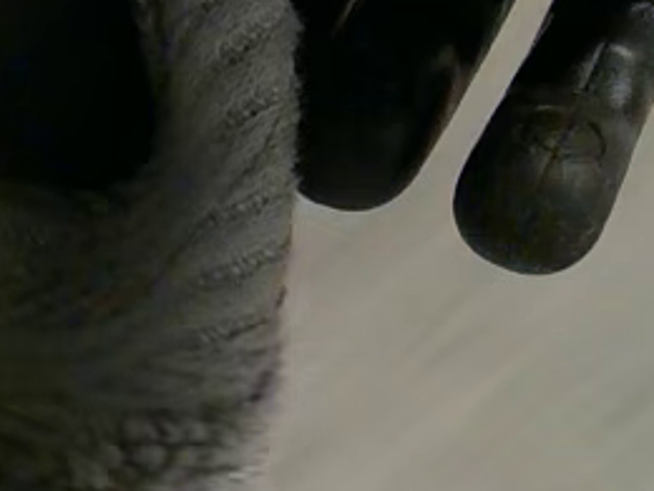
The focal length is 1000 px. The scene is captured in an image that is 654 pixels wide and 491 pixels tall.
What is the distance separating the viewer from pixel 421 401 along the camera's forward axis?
0.569 meters

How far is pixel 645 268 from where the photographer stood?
21.77 inches

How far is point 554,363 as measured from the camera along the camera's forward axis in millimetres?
558

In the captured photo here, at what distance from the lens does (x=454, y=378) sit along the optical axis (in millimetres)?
567

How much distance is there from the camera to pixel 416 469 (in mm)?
568

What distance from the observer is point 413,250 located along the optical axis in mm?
574

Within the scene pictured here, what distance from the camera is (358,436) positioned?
0.574m

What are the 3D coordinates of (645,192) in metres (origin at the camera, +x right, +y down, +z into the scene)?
(0.169, -0.028, 0.555)

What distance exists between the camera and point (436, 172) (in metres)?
0.574

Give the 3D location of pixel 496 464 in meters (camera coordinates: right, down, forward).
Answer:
(0.093, 0.122, 0.561)

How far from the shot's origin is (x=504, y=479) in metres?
0.560

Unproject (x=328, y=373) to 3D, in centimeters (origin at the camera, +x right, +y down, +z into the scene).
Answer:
(0.0, 7.5, 57.9)
